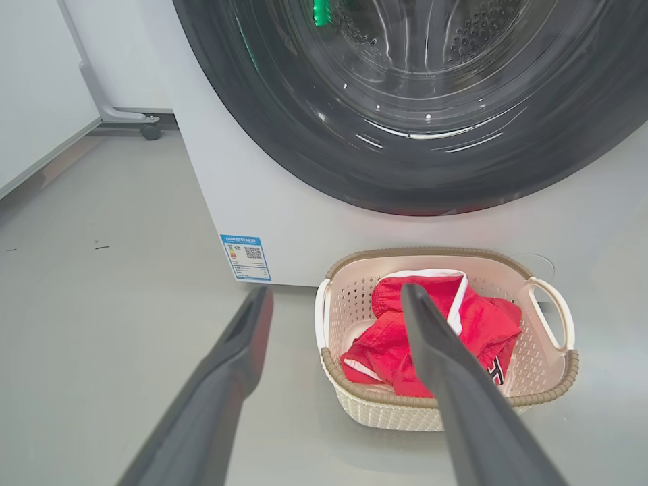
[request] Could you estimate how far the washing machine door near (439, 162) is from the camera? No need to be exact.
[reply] approx. 0.31 m
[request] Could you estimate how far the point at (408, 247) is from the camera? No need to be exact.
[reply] approx. 0.39 m
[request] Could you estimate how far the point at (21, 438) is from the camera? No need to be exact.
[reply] approx. 0.37 m
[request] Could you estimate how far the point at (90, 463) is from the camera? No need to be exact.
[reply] approx. 0.35 m
